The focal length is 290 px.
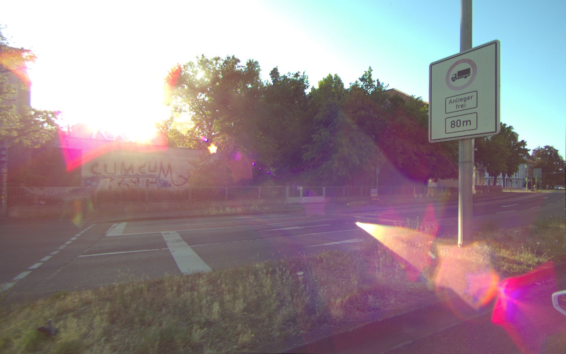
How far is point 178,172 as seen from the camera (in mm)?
29390

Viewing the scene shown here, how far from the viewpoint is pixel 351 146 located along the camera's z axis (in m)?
25.2

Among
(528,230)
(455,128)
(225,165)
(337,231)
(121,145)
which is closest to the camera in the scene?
(455,128)

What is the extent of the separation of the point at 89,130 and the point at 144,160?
16.1 feet

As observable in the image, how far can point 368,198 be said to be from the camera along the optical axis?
23427 mm

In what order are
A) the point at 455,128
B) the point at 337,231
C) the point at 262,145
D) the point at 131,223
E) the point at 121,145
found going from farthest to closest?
the point at 121,145 → the point at 262,145 → the point at 131,223 → the point at 337,231 → the point at 455,128

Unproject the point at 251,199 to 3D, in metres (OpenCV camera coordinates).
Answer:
(-2.38, 1.38, 20.44)

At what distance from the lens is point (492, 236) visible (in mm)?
6663

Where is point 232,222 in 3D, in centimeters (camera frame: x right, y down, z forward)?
(-216, 168, 1181)

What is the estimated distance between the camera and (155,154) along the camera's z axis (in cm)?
2776

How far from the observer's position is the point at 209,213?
1549 centimetres

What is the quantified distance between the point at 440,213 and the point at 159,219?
43.5ft

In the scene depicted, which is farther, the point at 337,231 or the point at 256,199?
the point at 256,199

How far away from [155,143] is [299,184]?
14.8 meters

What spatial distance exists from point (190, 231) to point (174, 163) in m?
21.2

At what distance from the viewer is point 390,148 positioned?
89.6 feet

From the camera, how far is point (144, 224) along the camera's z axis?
11440mm

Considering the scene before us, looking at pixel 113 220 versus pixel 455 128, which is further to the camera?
pixel 113 220

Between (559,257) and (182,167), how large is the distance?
29016 millimetres

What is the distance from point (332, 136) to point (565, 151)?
1706cm

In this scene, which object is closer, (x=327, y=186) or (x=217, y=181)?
(x=217, y=181)

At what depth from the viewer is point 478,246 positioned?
5.50 m

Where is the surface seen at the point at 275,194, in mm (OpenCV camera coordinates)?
(-744, 1134, 21860)
